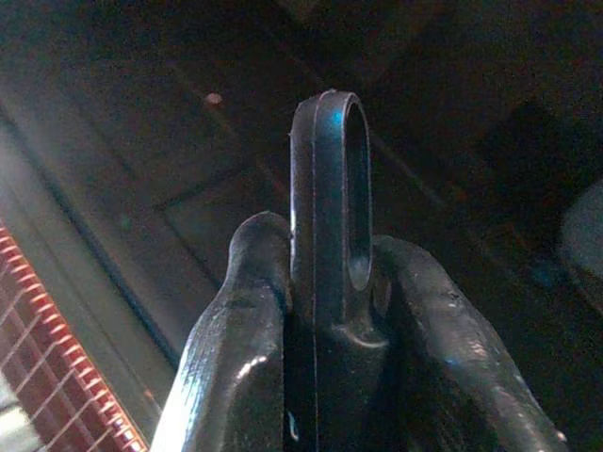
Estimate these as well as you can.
**Quick one: depth of the spot at pixel [481, 329]? No need to be exact.**
I'd say 6 centimetres.

**Looking at this photo, what's the depth of the spot at pixel [322, 313]? No need to be exact.**
About 7 centimetres from the camera.

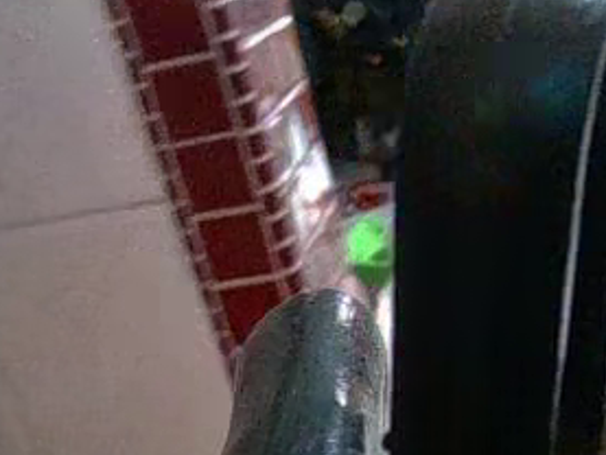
**Quick one: depth of the spot at pixel [40, 292]? No need to be exact.**
I'd say 65 centimetres.

**Looking at this photo, what's the depth of the spot at pixel [572, 97]? No need to be exact.**
About 6 centimetres from the camera.

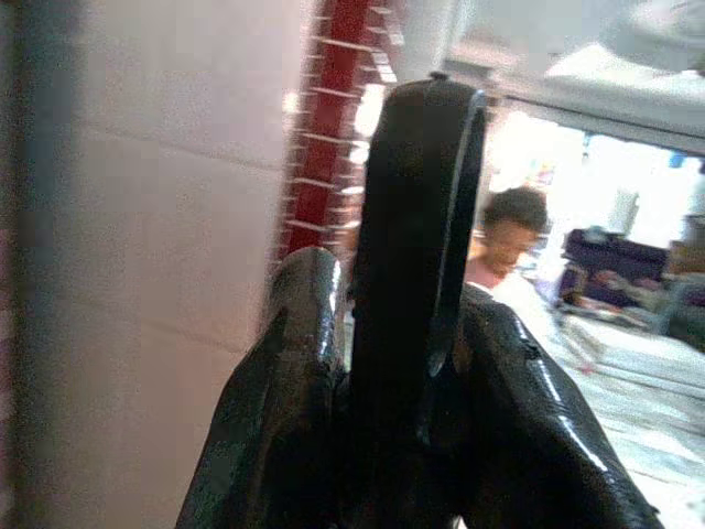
**Quick one: depth of the spot at pixel [219, 39]? No need to be exact.**
I'd say 49 centimetres.

**Looking at this photo, what's the depth of the spot at pixel [155, 179]? No need to be exact.**
About 54 centimetres from the camera.

